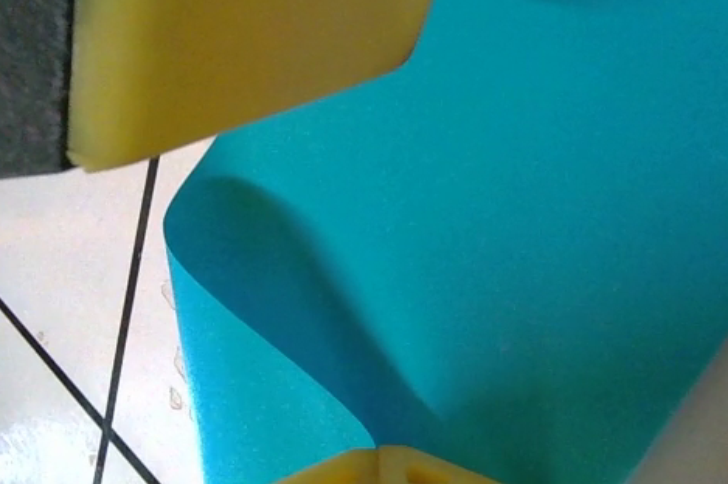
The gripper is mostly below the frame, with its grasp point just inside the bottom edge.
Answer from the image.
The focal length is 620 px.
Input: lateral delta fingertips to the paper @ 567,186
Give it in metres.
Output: For the paper @ 567,186: 0.025 metres to the right.
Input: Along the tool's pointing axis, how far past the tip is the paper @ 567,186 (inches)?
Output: 0.4 inches ahead.
